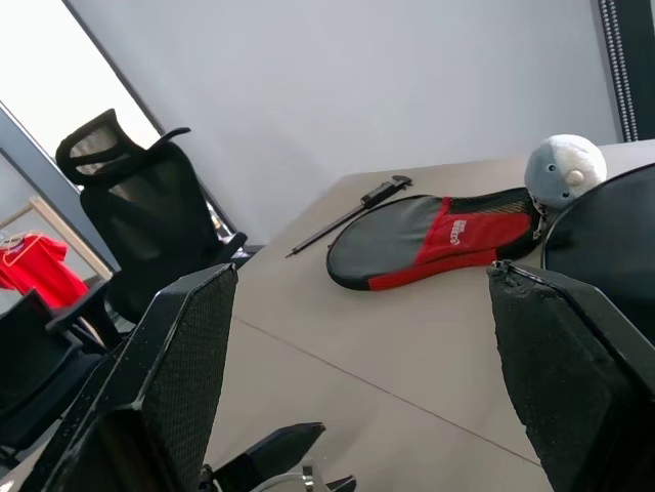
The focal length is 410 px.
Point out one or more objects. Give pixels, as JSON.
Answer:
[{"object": "office chair", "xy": [142, 221]}]

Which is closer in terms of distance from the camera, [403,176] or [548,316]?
[548,316]

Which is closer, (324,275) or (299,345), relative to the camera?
(299,345)

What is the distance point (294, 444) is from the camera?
288mm

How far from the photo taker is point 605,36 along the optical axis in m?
0.606

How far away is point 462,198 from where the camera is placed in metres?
0.493

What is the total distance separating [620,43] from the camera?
0.591 metres

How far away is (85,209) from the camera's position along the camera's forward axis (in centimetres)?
114.2

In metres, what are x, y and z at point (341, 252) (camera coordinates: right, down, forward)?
(0.025, 0.010, 0.549)

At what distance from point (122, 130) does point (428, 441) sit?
1.021m

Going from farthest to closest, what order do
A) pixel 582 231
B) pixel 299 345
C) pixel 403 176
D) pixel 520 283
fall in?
pixel 403 176
pixel 299 345
pixel 582 231
pixel 520 283

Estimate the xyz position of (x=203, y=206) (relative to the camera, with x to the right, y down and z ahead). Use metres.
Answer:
(-0.307, -0.100, 1.031)

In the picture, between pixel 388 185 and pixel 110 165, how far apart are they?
78.2 cm

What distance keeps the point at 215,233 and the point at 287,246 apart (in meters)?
0.393

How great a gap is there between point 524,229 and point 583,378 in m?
0.361

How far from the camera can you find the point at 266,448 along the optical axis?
274 millimetres

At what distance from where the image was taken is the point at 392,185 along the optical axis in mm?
670

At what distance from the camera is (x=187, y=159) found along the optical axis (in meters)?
1.016
